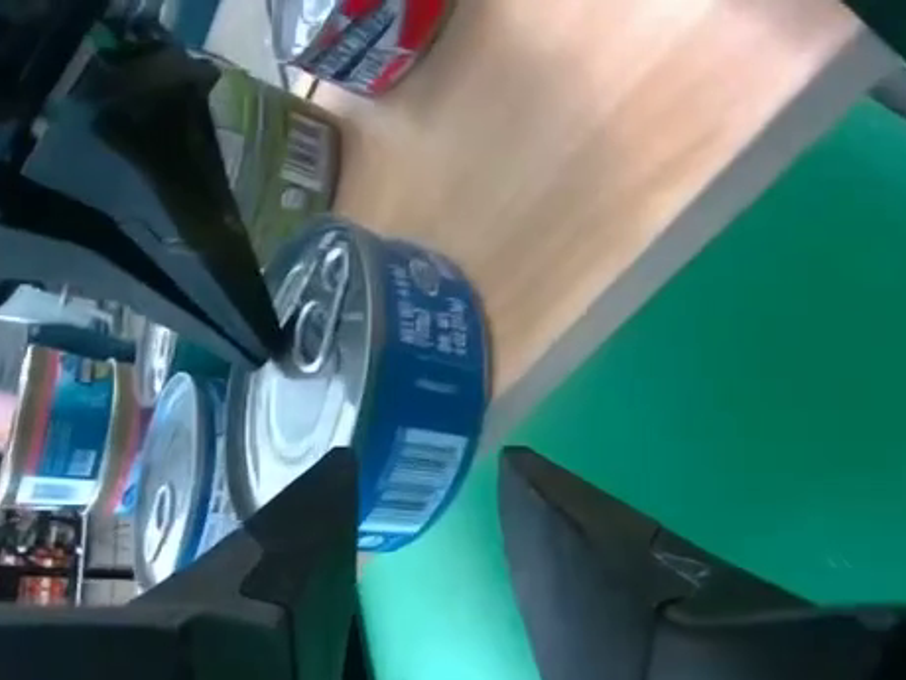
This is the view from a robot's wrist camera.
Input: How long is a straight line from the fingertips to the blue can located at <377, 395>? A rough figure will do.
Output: Roughly 3cm.
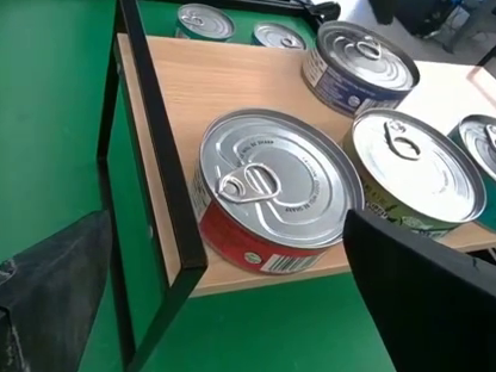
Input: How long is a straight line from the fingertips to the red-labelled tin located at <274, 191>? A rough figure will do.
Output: Roughly 8cm.
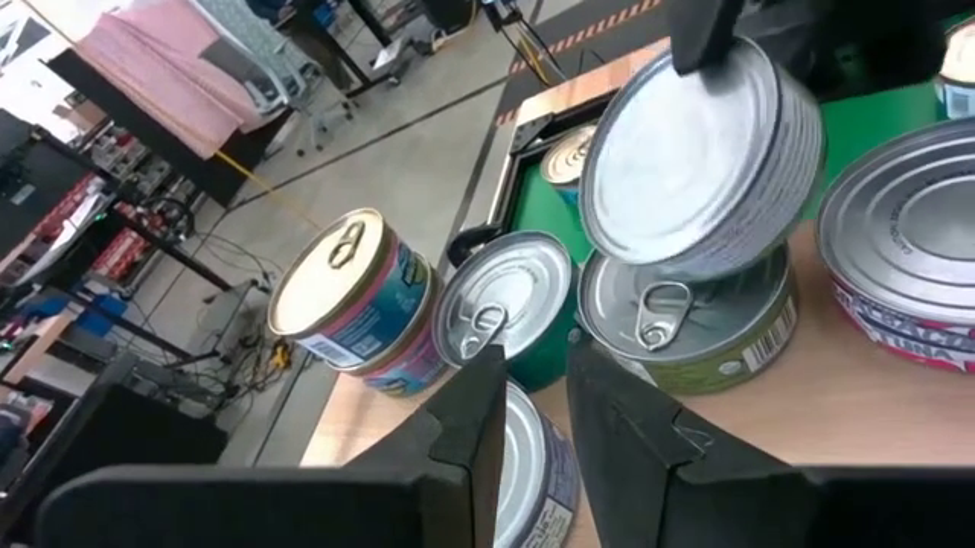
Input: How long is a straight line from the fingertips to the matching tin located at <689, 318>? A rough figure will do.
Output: Roughly 10cm.
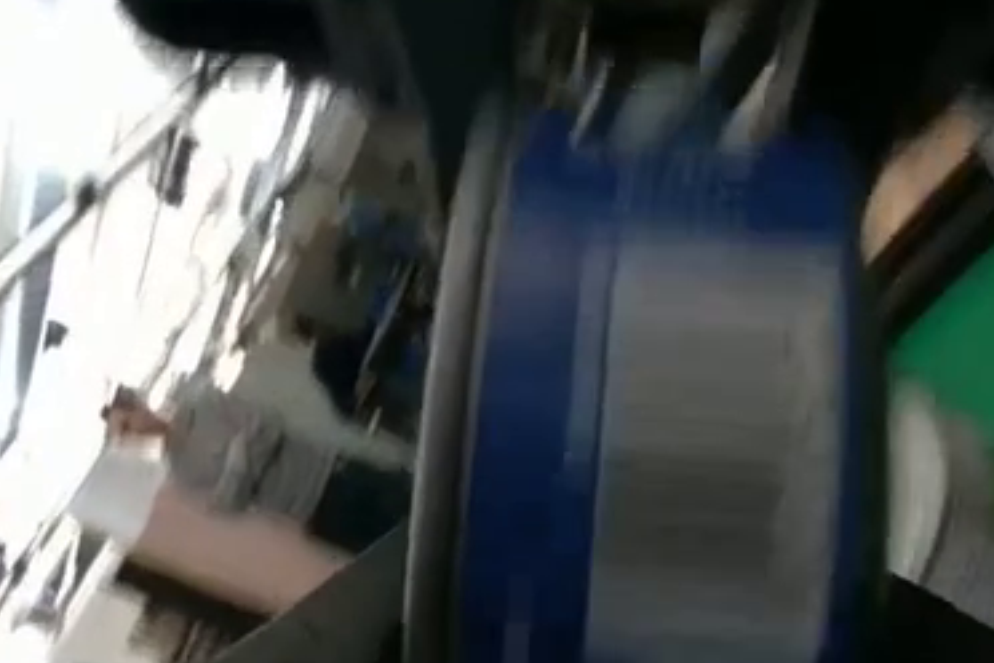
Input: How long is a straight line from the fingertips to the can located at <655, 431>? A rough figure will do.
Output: Roughly 5cm.
